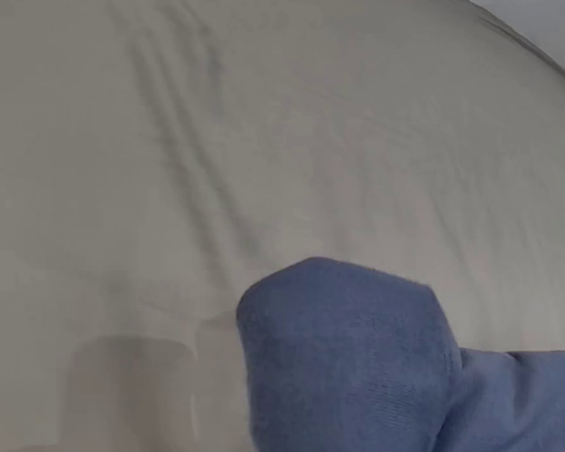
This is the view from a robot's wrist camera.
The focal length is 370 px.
Between the surface at (131, 282) and the surface at (201, 62), which is nearer the lens?
Closer: the surface at (131, 282)

Between the surface at (271, 204) and the surface at (188, 51), which is nearer the lens?
Closer: the surface at (271, 204)

Between the surface at (511, 309) and the surface at (116, 406), which is nearer the lens?
Closer: the surface at (116, 406)

Tell me if the surface at (127, 396) is beyond 30 centimeters from the camera. Answer yes or no.
no

